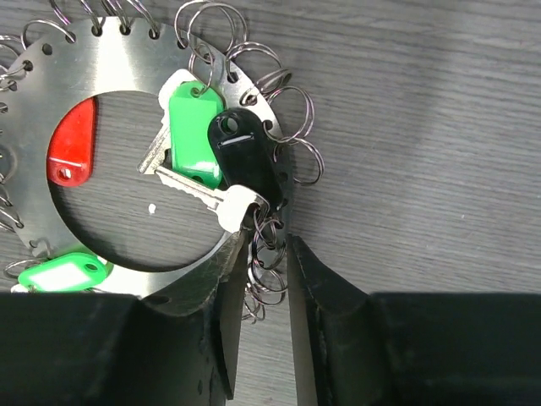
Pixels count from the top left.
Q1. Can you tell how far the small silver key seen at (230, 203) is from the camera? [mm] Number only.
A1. 142

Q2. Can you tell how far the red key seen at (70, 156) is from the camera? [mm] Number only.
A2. 151

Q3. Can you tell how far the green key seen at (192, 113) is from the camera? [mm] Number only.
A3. 131

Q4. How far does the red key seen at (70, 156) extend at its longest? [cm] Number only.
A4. 4

